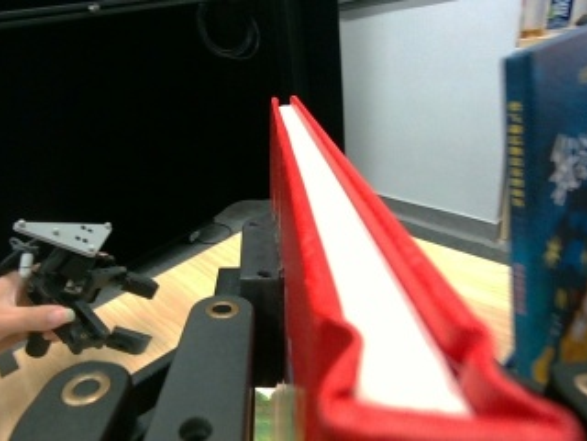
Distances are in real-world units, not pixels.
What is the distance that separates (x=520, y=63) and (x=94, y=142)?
1.41 metres

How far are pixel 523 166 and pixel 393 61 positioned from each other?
1599 mm

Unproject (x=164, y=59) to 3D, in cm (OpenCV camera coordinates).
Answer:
(-47.6, -59.0, 142.7)

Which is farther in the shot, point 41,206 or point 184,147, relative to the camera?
point 184,147

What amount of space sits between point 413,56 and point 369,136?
41.1 centimetres

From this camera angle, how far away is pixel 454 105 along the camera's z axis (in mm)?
1538

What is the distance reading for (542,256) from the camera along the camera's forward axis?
0.20 m

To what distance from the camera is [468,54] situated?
1426 mm

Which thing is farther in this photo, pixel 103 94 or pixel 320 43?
pixel 320 43

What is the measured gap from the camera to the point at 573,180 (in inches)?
8.53

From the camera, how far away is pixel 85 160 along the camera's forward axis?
1317mm

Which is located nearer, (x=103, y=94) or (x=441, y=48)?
(x=103, y=94)

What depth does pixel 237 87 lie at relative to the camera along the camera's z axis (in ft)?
5.57

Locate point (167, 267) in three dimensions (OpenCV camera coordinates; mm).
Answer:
(-558, 207, 1726)

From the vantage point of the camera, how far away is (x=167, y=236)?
1708mm

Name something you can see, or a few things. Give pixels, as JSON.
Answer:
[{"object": "red book", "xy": [353, 304]}]

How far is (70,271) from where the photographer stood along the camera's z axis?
14.35 inches
